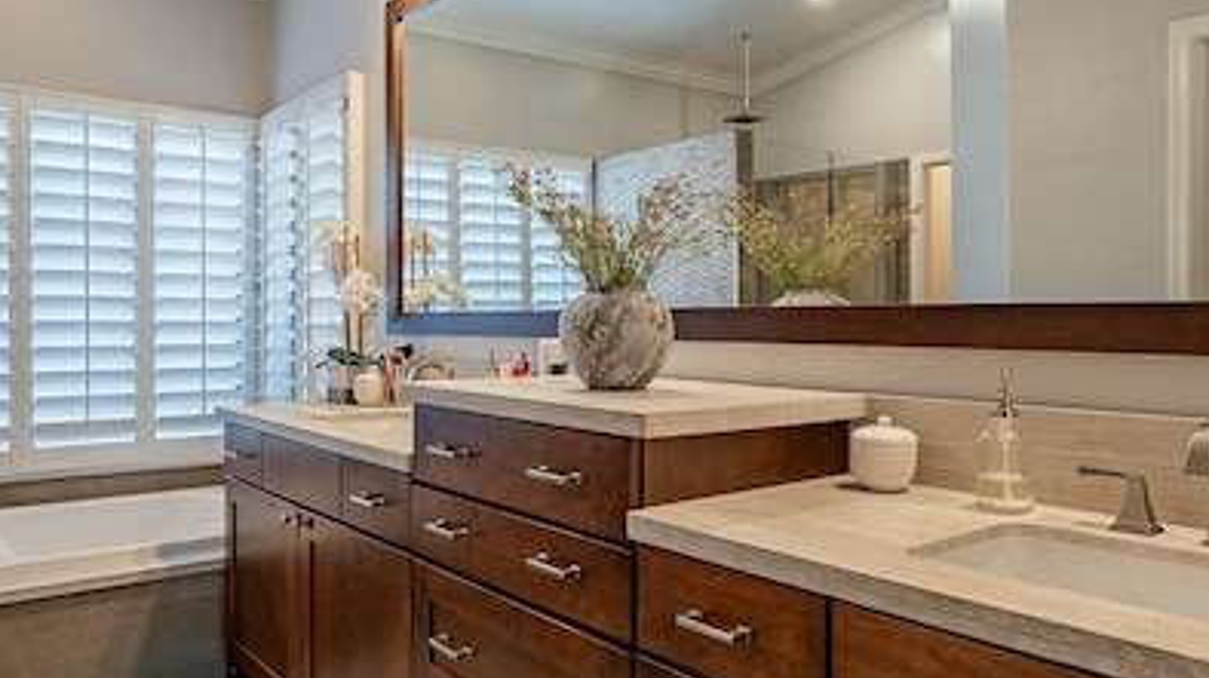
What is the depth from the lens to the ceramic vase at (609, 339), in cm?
172.6
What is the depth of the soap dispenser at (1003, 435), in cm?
142.0
